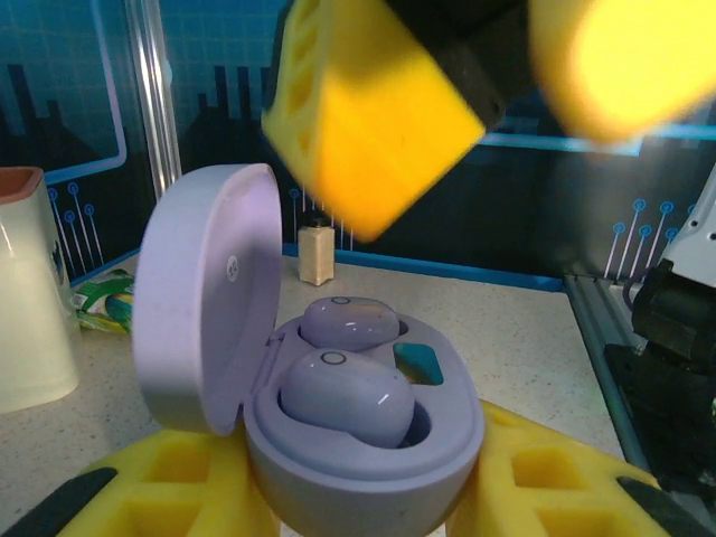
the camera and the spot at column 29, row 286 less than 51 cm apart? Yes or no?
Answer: Yes
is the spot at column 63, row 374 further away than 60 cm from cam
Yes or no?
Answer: No
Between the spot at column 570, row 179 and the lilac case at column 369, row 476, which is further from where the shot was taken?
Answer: The spot at column 570, row 179
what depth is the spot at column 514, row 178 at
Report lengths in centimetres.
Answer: About 67.5 cm
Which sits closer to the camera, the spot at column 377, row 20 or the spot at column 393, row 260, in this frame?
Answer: The spot at column 377, row 20
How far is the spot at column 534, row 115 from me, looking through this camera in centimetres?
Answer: About 63.4 cm
